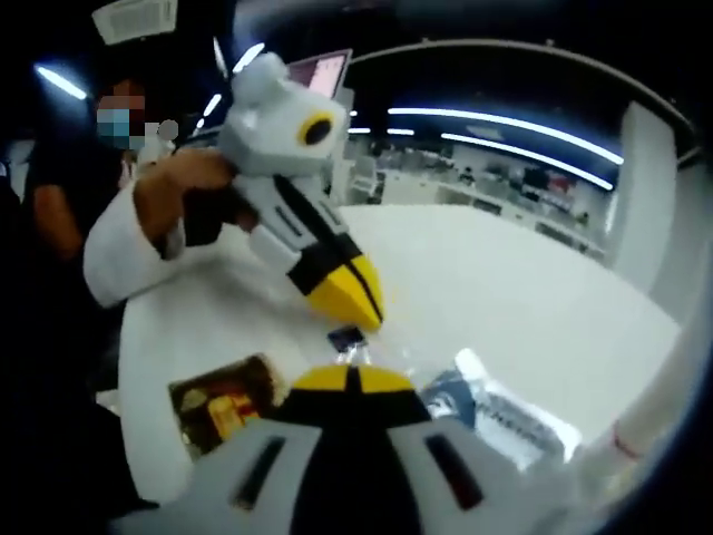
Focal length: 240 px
Query: Say how much deeper point [300, 75] sits than the sachet at [223, 404]. (in inches) Return JSON.
Result: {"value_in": 16.4}
Query: How far does point [422, 256] lie from the point of view of this shot? (in inches) Return JSON.
Result: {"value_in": 12.0}
Query: How far does the packet at [501, 418] sit from the sachet at [223, 404]? (in inches) Return JSON.
Result: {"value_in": 5.8}
Query: closer to camera: point [414, 198] or the packet at [501, 418]? Return JSON.
Result: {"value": "packet at [501, 418]"}
Query: Tell me: point [282, 177] or point [521, 181], which is nearer the camera? Return JSON.
Result: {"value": "point [282, 177]"}
Query: how far away is point [300, 358] from the camera in this shot
(in inches) Return JSON.
Result: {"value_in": 5.1}
Query: camera to point [510, 414] distance pls
(in inches) Return JSON.
Result: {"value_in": 3.6}
